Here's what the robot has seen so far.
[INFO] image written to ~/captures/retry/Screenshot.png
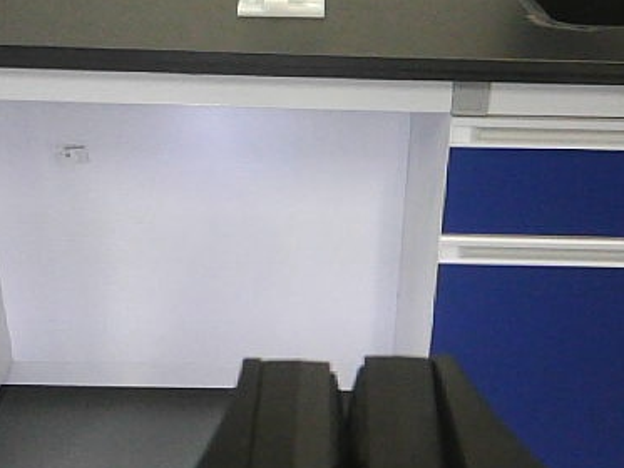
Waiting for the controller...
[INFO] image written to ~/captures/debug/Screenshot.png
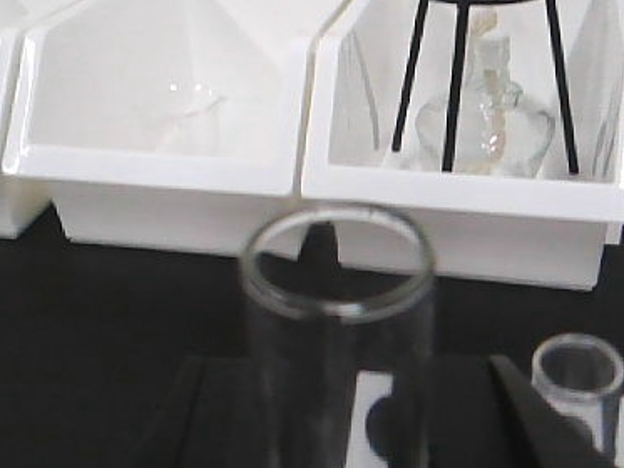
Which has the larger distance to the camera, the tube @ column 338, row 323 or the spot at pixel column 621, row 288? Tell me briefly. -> That would be the spot at pixel column 621, row 288.
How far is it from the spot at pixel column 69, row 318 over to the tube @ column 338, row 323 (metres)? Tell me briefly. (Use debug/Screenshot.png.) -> Roughly 0.35m.
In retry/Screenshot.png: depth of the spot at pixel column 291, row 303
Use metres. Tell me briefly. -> Its depth is about 1.38m.
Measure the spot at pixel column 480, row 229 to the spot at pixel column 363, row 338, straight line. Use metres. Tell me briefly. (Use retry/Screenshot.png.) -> Just about 0.54m.
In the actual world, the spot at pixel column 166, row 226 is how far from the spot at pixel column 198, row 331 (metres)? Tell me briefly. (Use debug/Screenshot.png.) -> The distance is about 0.07m.
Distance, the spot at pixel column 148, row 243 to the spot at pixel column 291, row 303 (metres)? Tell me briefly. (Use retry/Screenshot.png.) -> About 0.25m.
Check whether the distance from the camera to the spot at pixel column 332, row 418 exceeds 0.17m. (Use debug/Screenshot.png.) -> Nope.
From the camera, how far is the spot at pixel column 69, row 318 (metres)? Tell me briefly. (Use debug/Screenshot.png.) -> Depth: 0.41m.
